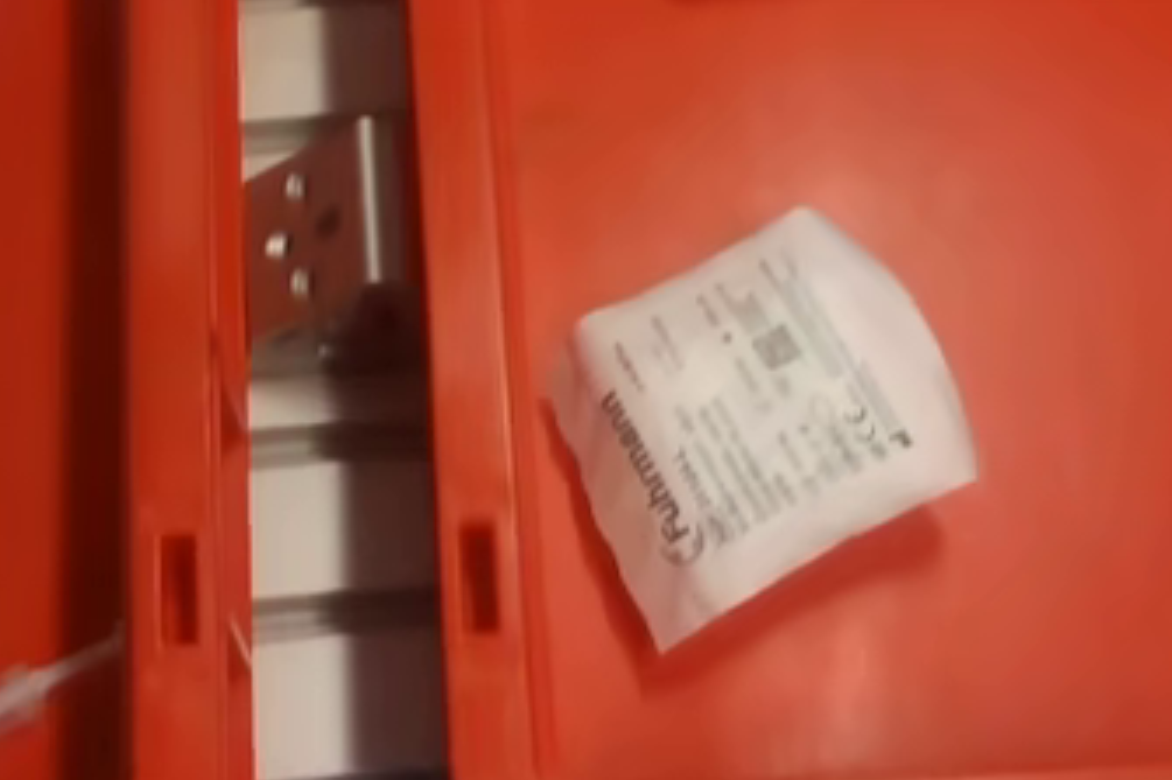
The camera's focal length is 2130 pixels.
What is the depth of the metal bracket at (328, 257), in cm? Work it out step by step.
Real span ≈ 5.5 cm
Endpoints: (328, 134), (328, 365)
Span in the image = 365 − 134 = 231 px
Depth = focal length × real span / span in the image = 2130 × 5.5 / 231 = 50.7 cm
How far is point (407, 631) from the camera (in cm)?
47.1
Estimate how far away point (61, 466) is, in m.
0.48
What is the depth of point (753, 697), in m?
0.47
